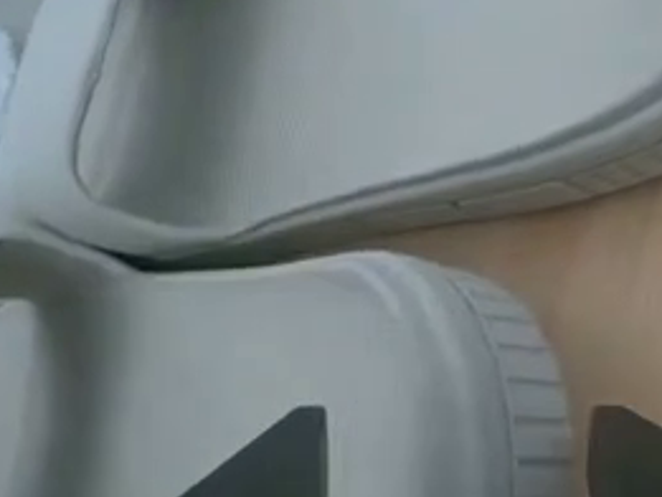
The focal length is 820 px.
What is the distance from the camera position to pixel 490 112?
14.6 centimetres

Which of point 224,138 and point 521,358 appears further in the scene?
point 224,138

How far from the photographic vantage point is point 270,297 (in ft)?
0.518

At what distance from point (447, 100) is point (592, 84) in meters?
0.030

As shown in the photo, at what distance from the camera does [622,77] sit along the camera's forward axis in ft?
0.421

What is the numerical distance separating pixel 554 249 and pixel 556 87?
36 millimetres

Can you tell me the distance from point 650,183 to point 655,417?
4.3 centimetres

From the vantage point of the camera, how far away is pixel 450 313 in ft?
0.432

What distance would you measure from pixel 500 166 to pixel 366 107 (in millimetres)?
37

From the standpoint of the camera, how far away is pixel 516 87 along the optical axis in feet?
0.470

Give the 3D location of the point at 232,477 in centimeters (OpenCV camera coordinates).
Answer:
(-1.0, 2.3, 8.1)

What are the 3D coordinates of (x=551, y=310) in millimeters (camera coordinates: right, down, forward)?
(43, 12, 157)

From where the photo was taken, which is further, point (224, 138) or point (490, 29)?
point (224, 138)

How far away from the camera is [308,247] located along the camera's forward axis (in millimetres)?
179

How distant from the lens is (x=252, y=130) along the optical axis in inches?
7.59

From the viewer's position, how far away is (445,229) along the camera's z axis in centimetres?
17.9

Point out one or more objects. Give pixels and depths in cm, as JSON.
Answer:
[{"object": "grey slides", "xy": [346, 133], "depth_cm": 17.0}]

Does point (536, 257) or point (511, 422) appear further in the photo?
point (536, 257)
